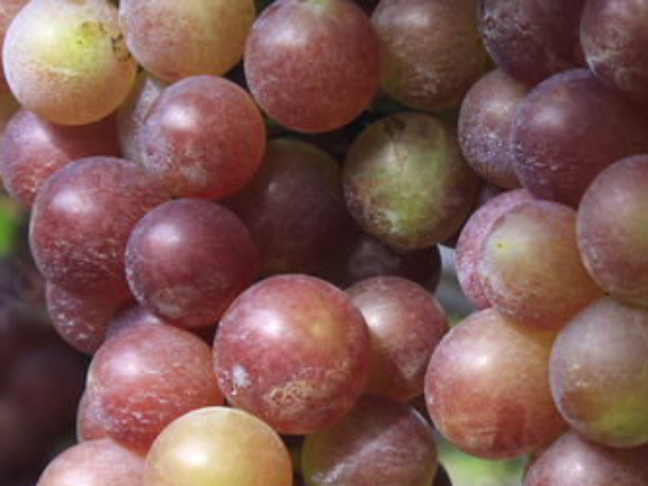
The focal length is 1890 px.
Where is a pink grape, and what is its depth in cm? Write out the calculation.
Pixel: (292, 352)
Edges: (232, 304), (355, 405)
Apparent size = sqrt((355 - 232)^2 + (405 - 304)^2) = 159 px
Actual size: about 2.4 cm
Depth = focal length * actual size / apparent size = 1890 * 2.4 / 159 = 28.5 cm
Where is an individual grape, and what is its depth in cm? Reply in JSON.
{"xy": [576, 135], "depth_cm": 28.1}
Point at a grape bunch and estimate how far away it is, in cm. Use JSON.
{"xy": [222, 310], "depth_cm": 30.0}
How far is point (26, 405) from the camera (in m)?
0.53
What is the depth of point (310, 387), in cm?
28.7
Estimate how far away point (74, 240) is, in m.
0.30
